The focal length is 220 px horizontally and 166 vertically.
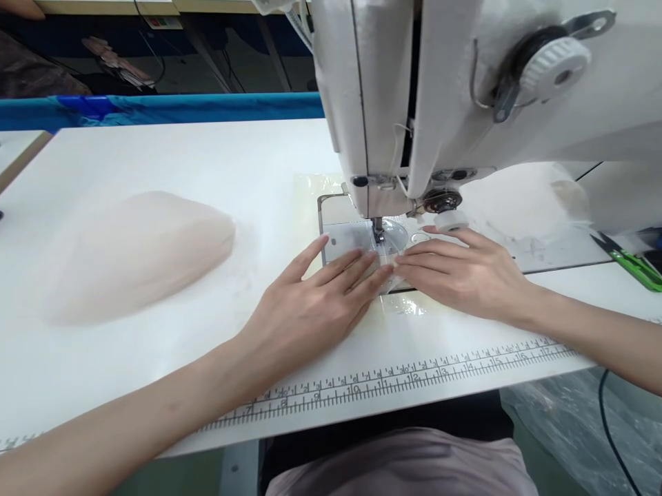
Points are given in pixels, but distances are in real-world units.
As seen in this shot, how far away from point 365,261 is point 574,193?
11.58 inches

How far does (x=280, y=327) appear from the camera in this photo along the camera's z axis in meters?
0.172

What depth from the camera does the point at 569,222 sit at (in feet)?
0.713

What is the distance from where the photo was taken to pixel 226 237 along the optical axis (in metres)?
0.283

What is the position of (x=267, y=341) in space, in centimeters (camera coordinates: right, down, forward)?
(-4.2, 8.6, 17.1)

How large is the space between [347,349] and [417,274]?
4.40 inches

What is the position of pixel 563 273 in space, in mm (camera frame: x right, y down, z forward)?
(263, 39, 194)

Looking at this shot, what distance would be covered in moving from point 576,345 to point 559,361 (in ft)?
0.122

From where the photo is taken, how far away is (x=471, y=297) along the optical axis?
14.1cm

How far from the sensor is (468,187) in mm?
260

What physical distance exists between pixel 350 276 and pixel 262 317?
3.06 inches

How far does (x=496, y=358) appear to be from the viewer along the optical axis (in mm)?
168

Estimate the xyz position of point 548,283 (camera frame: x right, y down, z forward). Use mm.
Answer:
(239, 54, 193)

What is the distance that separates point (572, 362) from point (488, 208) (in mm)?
228

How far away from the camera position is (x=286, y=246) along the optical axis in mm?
276

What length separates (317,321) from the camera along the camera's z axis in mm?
168

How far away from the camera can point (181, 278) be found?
25.4 cm

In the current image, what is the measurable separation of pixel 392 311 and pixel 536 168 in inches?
13.10
